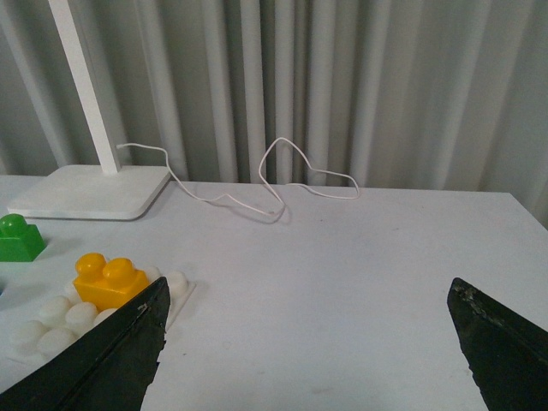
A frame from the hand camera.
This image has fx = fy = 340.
Is the camera closer to pixel (78, 390) than to pixel (155, 64)?
A: No B: Yes
B
Could you estimate how far pixel (257, 265) is from the camera?
A: 415 mm B: 101 mm C: 50 mm D: 205 mm
A
Pixel (223, 276) vs pixel (469, 24): is the first one farther from the camera?
A: No B: Yes
A
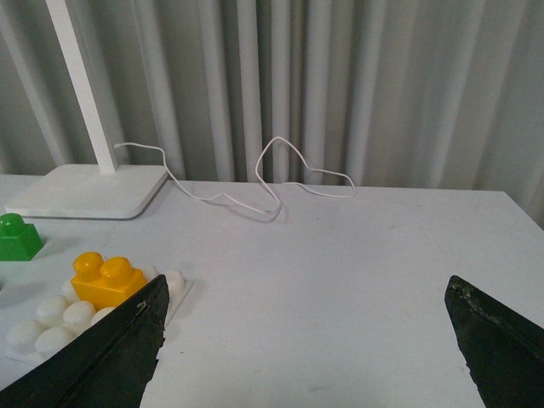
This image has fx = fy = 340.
Is the camera closer to pixel (135, 157) than to pixel (476, 261)?
A: Yes B: No
B
Could you estimate how far pixel (503, 316) is from the camera?
A: 146 mm B: 78 mm
B
Pixel (462, 321) vs pixel (65, 323): is the first one farther from the camera?
A: No B: Yes
A
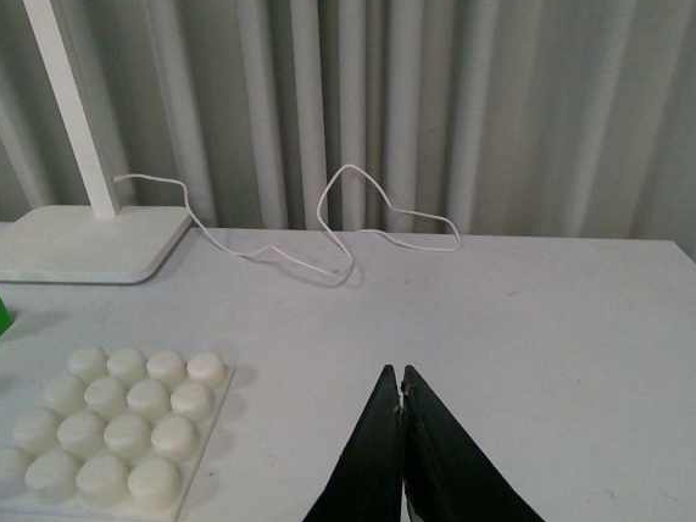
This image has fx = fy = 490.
Is the camera closer to pixel (283, 334) than to pixel (220, 450)?
A: Yes B: No
B
Could you estimate how far pixel (361, 461) is from the camera?
A: 384 mm B: 70 mm C: 124 mm D: 218 mm
B
Pixel (42, 436) vs pixel (329, 305): is the first one farther from the camera?
A: No B: Yes
A
